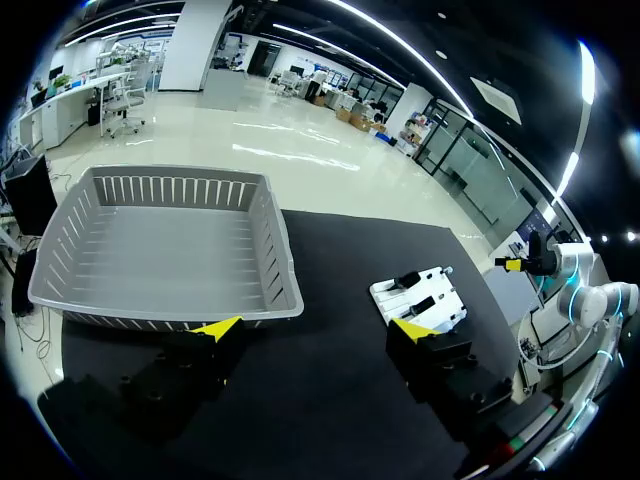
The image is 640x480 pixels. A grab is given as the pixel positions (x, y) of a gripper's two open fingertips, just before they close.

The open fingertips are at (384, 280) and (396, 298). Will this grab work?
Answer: Yes

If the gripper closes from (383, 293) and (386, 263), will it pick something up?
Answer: No

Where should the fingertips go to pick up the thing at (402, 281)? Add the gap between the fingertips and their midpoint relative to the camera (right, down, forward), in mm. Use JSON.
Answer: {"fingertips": [[401, 301], [403, 271]], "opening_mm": 87, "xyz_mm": [156, 83, 391]}

